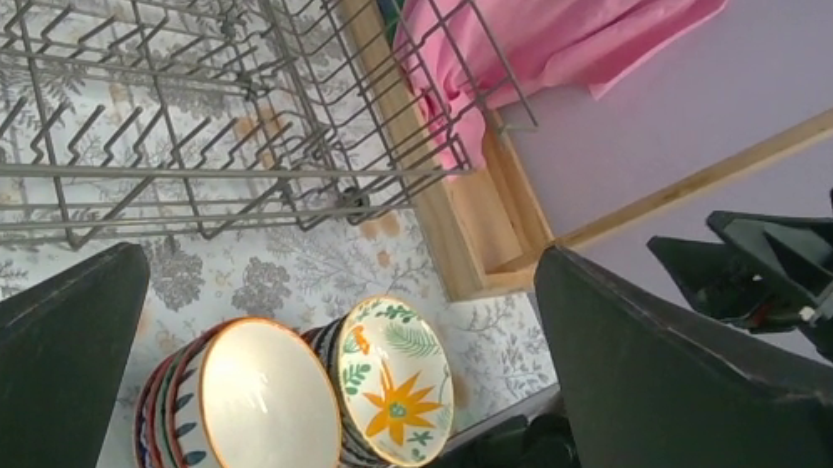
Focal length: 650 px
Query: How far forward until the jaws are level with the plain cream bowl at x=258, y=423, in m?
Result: Around 0.054 meters
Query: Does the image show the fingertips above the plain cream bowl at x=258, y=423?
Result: Yes
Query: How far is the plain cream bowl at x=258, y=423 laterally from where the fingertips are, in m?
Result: Left: 0.055 meters
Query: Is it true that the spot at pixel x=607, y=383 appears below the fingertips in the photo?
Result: Yes
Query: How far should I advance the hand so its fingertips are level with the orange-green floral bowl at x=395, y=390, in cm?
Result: Around 11.6 centimeters
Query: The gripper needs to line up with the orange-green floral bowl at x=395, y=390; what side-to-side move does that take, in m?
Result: Right: 0.038 meters
